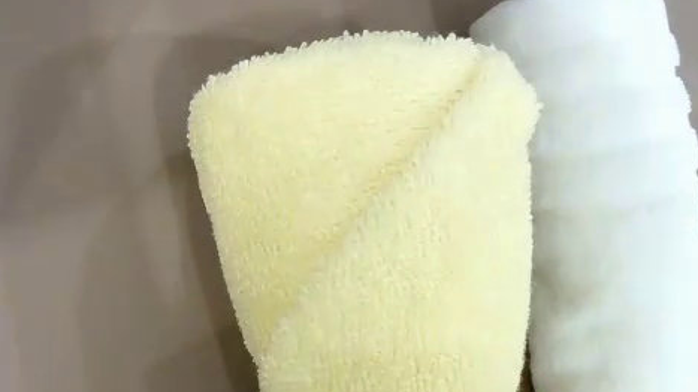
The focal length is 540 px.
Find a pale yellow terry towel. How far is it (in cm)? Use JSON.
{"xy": [360, 160], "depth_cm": 9.3}
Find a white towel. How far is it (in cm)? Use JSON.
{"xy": [627, 310], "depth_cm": 18.6}
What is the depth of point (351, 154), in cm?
9.3
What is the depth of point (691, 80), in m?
0.42
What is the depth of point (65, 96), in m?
0.12
